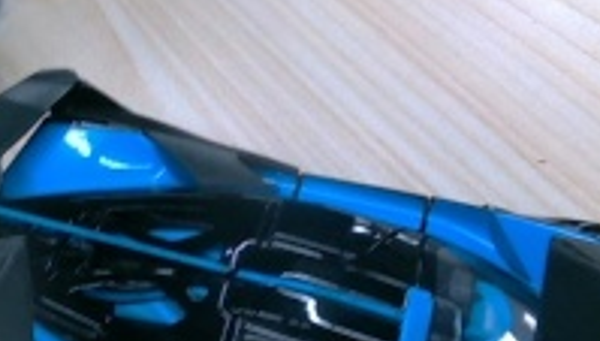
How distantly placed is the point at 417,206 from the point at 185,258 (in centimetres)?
4.7

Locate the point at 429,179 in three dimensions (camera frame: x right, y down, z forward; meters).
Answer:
(0.030, 0.002, 0.158)

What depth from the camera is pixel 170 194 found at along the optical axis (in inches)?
4.16

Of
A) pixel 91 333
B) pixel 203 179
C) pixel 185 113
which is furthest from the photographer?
pixel 185 113

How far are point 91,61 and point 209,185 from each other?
0.084 metres

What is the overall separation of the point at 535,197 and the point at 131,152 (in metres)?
0.094

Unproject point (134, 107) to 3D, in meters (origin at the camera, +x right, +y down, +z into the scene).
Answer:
(-0.043, -0.016, 0.166)

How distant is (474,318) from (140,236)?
5.2 centimetres

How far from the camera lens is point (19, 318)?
2.95 inches

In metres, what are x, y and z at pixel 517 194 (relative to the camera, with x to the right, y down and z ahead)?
(0.049, 0.006, 0.157)

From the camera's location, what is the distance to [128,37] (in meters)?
0.181

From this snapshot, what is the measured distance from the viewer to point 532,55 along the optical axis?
0.183 meters

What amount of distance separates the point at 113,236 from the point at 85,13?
0.110 meters

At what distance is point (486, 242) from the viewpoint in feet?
0.344

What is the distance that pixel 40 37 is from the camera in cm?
17.9

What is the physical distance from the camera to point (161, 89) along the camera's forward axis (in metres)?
0.170

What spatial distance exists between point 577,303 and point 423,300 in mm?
24

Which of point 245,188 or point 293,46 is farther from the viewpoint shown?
point 293,46

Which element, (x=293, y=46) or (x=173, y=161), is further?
(x=293, y=46)

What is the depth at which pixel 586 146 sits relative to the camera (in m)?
0.166

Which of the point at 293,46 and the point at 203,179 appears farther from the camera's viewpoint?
the point at 293,46

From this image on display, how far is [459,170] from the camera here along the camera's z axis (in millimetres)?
160

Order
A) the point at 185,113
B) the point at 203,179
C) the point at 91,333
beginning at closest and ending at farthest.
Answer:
the point at 91,333 → the point at 203,179 → the point at 185,113
